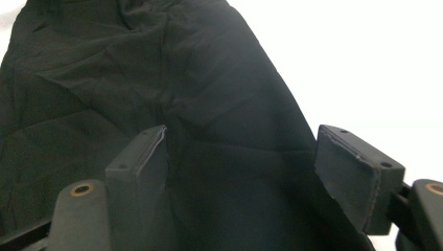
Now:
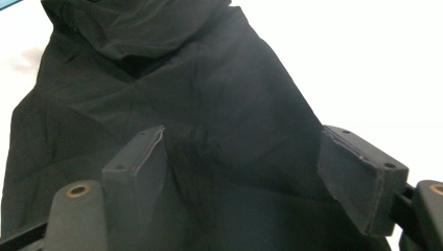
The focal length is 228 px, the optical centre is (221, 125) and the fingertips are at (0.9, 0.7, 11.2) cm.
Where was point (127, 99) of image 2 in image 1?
[96, 66]
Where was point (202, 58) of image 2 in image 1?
[171, 27]
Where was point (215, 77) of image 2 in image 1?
[185, 45]
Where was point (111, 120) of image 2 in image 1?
[79, 86]
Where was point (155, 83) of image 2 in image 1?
[124, 50]
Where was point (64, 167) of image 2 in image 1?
[31, 132]
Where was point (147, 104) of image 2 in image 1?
[116, 70]
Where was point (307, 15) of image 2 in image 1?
out of view
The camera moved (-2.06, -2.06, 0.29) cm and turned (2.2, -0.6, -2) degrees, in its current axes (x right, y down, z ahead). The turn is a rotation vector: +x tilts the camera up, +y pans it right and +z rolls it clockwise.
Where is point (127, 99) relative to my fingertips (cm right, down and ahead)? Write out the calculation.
Match in image 1: (96, 66)
Lens distortion: small
Corrected for the turn = (96, 66) rotated by (-2.2, 0.6, 2) degrees = (102, 71)
Disparity in y = 71 - 99 = -28 px
Pixels from centre = 71 - 125 = -54 px
Depth = (focal length * move down - pixels from centre * move ahead) / disparity = (228 * (-2.06) - (-54) * 0.29) / (-28) = (-469.68 - (-15.66)) / (-28) = -454.02 / (-28) = 16.2 cm
Right of the camera = (x - centre x) * depth / focal length = (127 - 221) * 16.2 / 228 = -6.7 cm
Down from the camera = (y - centre y) * depth / focal length = (99 - 125) * 16.2 / 228 = -1.8 cm
From the fingertips = (right, down, depth) - fingertips = (-6.7, -1.8, 16.2) - (0.9, 0.7, 11.2) = (-7.6, -2.5, 5.0) cm
If I closed now, would that point be between the fingertips? no
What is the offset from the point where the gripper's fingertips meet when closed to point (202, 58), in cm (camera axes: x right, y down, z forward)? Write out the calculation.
Match in image 1: (171, 27)
Lens distortion: small
Corrected for the turn = (171, 27) rotated by (-2.2, 0.6, 2) degrees = (177, 36)
Disparity in x = 177 - 202 = -25 px
Pixels from centre = 177 - 221 = -44 px
Depth = (focal length * move right - pixels from centre * move ahead) / disparity = (228 * (-2.06) - (-44) * 0.29) / (-25) = (-469.68 - (-12.76)) / (-25) = -456.92 / (-25) = 18.3 cm
Right of the camera = (x - centre x) * depth / focal length = (202 - 221) * 18.3 / 228 = -1.5 cm
Down from the camera = (y - centre y) * depth / focal length = (58 - 125) * 18.3 / 228 = -5.4 cm
From the fingertips = (right, down, depth) - fingertips = (-1.5, -5.4, 18.3) - (0.9, 0.7, 11.2) = (-2.4, -6.1, 7.1) cm
If I closed now, would that point be between the fingertips? no
